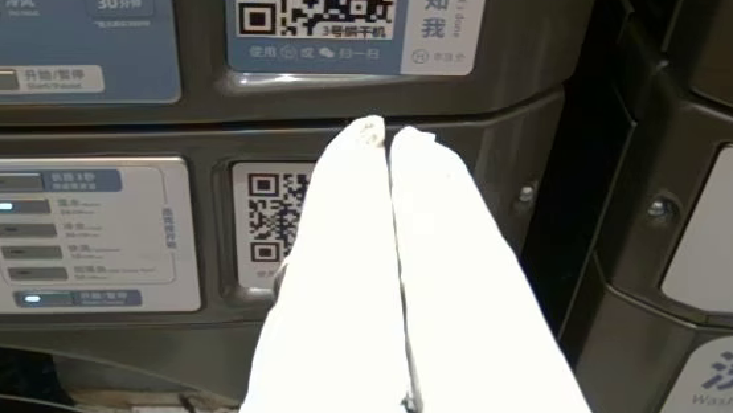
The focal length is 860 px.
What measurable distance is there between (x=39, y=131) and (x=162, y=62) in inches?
2.61

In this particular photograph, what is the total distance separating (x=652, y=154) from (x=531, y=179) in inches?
2.39

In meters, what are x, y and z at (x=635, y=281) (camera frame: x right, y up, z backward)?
(0.146, -0.041, -0.485)

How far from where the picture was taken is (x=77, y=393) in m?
0.514

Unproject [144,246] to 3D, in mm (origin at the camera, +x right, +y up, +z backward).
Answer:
(-106, -19, -412)

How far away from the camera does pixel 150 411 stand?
53.0cm

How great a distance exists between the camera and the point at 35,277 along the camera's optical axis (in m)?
0.419

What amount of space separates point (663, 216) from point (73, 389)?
34.7 cm

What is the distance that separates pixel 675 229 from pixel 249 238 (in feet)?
0.706

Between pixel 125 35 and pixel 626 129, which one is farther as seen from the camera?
pixel 626 129

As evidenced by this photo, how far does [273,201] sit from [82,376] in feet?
0.610

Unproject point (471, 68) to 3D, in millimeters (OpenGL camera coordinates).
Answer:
(43, 57, -365)

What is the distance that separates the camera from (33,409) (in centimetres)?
53.9

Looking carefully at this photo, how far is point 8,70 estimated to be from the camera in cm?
33.5

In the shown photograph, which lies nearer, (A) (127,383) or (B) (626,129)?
(B) (626,129)

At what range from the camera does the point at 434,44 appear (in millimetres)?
354

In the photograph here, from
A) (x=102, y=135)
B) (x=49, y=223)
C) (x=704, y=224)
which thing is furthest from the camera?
(x=704, y=224)

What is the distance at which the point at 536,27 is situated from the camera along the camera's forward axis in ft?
1.184

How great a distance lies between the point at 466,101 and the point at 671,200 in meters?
0.135

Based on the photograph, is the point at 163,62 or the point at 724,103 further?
the point at 724,103

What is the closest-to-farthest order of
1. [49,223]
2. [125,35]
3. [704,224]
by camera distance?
1. [125,35]
2. [49,223]
3. [704,224]

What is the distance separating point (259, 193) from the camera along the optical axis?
0.401 m

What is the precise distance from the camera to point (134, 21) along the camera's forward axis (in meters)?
0.326
